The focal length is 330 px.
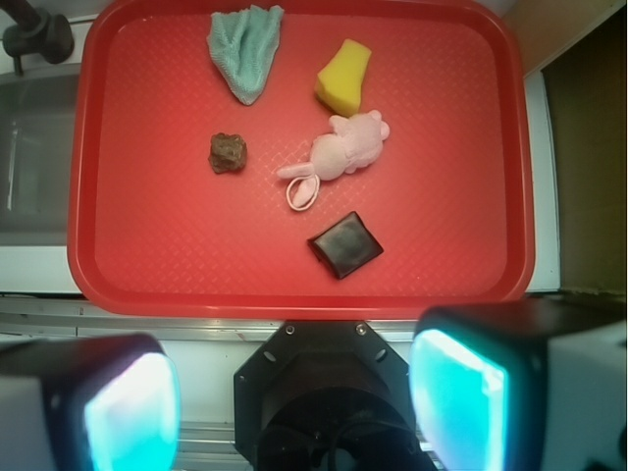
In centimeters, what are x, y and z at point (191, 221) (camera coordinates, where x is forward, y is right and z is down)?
(28.1, -9.3, -1.7)

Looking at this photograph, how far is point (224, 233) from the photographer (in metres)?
0.28

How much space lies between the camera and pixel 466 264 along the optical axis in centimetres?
28.7

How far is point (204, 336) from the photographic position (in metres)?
0.28

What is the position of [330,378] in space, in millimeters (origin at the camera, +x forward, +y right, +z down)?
(210, 21, 90)

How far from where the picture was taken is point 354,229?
26.5 cm

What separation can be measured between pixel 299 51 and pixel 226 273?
0.21 meters

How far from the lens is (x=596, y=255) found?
260mm

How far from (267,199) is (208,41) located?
151mm

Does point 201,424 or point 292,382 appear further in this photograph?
point 201,424

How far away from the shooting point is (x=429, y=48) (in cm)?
29.8

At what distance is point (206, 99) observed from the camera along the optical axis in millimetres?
287

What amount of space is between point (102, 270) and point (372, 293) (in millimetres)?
237

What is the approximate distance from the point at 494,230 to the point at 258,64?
258 millimetres

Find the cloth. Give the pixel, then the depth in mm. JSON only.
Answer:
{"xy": [244, 49], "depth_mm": 273}

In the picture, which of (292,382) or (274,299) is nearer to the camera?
(292,382)

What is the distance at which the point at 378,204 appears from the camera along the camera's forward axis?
0.938 feet
